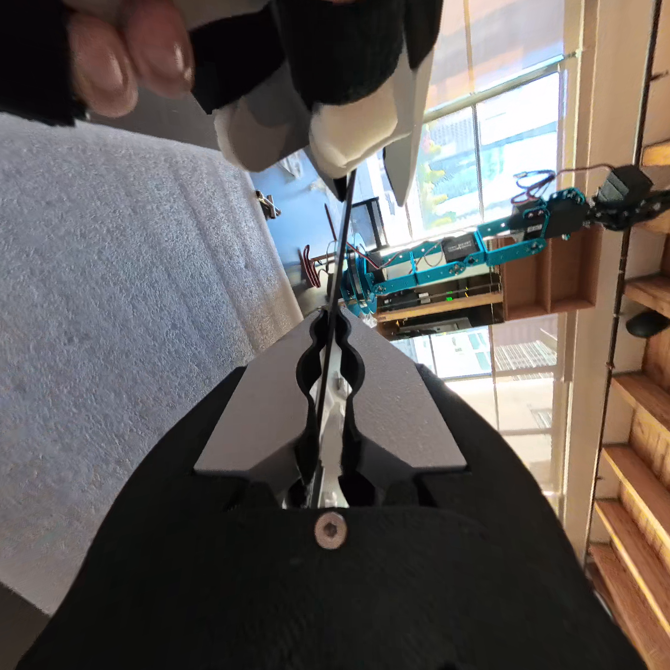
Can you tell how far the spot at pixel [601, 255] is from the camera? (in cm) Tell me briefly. That's 281 centimeters.
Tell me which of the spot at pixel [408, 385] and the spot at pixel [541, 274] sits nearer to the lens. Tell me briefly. The spot at pixel [408, 385] is the nearer one.
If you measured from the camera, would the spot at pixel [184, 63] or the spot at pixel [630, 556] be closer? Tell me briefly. The spot at pixel [184, 63], by the look of it.
